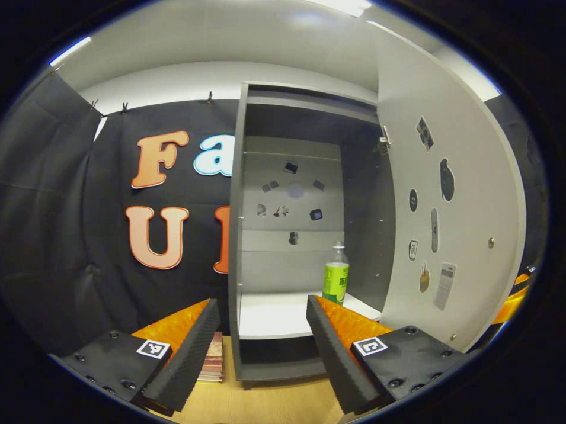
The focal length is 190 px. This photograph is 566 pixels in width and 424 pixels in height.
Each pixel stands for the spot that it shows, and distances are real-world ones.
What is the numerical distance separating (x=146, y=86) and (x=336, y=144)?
56.83 inches

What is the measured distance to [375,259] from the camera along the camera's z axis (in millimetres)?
476

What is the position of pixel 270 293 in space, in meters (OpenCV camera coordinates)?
(-0.035, 0.313, 0.589)

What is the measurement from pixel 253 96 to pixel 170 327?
19.90 inches

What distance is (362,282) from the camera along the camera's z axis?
516 millimetres

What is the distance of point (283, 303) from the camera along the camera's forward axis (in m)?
0.50

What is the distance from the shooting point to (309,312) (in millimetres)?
135

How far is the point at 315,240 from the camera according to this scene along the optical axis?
0.63m

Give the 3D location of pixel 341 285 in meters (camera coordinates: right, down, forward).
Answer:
(0.156, 0.212, 0.441)

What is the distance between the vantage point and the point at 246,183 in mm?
622

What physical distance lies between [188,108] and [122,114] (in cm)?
46.2

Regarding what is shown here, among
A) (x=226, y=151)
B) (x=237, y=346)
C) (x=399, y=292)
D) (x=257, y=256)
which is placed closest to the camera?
(x=237, y=346)

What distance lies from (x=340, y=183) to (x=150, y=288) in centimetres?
96.2

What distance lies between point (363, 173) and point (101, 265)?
1.20 m

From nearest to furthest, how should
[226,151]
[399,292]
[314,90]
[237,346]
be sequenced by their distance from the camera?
[237,346] < [399,292] < [314,90] < [226,151]

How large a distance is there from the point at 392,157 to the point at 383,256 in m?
0.29

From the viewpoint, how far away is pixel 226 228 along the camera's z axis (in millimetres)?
736

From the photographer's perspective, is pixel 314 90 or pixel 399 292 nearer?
pixel 399 292

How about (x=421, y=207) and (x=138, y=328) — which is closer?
(x=421, y=207)

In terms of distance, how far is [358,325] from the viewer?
0.10m

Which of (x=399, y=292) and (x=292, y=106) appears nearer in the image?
(x=399, y=292)

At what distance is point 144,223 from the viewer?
0.66 metres

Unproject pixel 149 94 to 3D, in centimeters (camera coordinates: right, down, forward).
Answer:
(-91.4, -97.6, 84.0)
